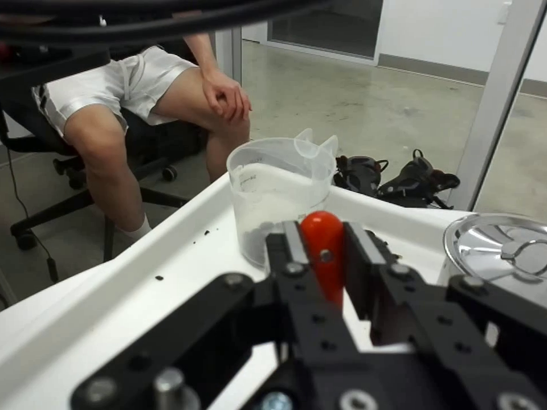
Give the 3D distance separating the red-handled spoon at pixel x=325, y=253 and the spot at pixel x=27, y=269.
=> 136.2 cm
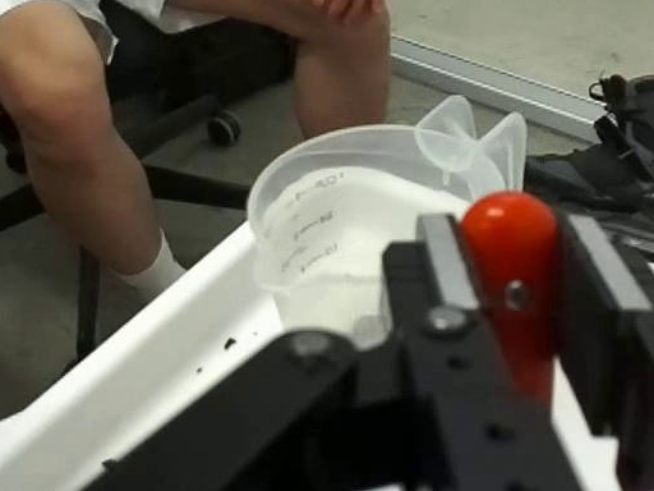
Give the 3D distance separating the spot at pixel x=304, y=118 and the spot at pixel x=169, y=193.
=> 33.7 cm
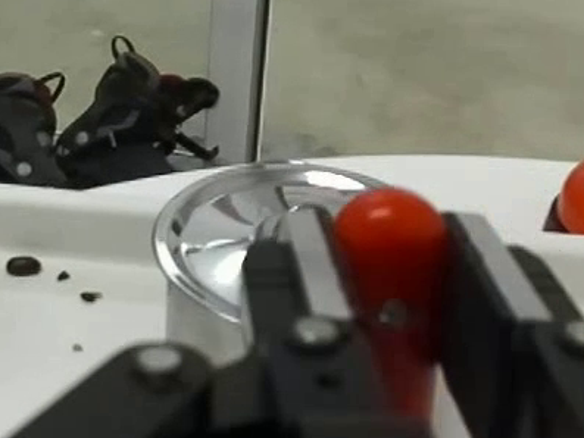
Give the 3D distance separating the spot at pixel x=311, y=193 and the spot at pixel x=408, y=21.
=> 212.7 cm
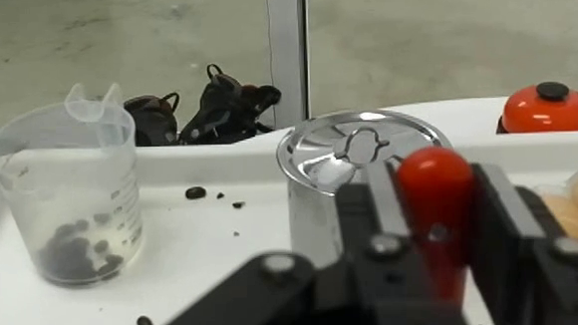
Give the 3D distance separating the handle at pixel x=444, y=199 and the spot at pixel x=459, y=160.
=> 1.1 cm
